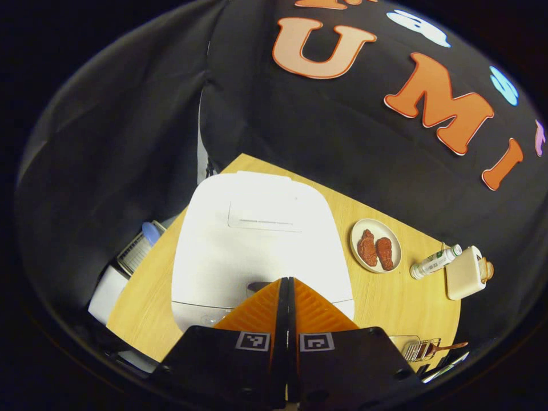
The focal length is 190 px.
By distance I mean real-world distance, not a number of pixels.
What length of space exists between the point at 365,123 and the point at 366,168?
0.593 feet

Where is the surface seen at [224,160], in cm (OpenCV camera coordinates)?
(-28.8, -29.0, 99.1)

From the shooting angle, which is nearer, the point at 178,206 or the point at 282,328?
the point at 282,328

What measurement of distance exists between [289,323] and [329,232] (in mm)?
213

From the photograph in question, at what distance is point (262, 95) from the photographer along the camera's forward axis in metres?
0.578

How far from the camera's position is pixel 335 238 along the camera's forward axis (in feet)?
0.871

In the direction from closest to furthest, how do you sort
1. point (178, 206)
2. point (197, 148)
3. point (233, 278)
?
point (233, 278) < point (197, 148) < point (178, 206)

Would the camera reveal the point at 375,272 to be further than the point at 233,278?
Yes

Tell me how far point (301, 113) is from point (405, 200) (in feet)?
1.703

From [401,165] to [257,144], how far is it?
0.576 metres

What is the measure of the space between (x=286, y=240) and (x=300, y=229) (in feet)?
0.108

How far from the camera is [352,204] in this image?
62.6 cm

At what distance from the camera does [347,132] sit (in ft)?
1.694

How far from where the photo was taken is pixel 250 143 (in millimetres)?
766

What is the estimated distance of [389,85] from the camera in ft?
1.105

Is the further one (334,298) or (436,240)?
(436,240)

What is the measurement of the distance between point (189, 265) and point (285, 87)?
0.646 metres

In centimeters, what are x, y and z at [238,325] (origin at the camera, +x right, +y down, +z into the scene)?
(-2.0, 7.1, 7.6)

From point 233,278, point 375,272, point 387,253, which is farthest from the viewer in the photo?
point 387,253

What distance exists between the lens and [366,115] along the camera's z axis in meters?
0.444

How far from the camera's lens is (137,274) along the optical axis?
32.3 cm

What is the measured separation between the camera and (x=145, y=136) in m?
0.527

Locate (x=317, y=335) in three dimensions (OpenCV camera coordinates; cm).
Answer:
(1.8, 6.6, 6.0)
